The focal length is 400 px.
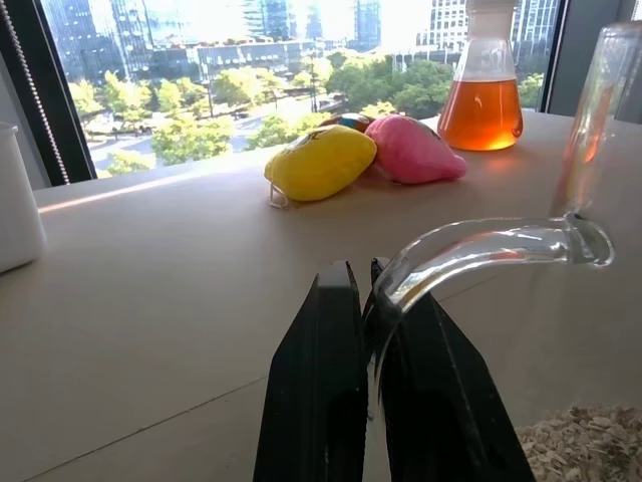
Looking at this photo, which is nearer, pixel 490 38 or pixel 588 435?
pixel 588 435

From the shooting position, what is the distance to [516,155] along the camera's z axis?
46.1 centimetres

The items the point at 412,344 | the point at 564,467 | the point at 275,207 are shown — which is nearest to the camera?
the point at 412,344

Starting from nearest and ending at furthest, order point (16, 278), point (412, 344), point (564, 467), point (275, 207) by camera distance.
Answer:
point (412, 344)
point (564, 467)
point (16, 278)
point (275, 207)

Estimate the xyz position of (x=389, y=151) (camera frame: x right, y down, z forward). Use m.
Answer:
(0.060, -0.082, 0.364)

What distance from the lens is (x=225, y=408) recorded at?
6.30 inches

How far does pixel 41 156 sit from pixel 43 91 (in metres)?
0.095

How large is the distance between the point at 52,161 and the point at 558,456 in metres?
0.701

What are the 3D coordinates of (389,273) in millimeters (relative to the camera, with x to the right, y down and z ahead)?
(13, 7, 81)

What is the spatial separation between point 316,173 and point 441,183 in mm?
129

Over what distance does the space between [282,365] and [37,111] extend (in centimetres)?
68.5

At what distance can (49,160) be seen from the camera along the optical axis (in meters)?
0.587

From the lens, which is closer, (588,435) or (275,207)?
(588,435)

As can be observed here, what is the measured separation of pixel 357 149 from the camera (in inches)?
13.81

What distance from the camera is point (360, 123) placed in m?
0.429

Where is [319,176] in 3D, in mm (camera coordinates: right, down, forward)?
(-5, -55, 343)

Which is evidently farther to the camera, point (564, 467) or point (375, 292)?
point (564, 467)

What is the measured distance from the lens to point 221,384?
171mm

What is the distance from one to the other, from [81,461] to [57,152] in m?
0.599

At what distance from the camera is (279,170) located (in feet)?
1.141

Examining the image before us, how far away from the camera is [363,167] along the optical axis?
0.360 meters

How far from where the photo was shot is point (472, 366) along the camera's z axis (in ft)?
0.214
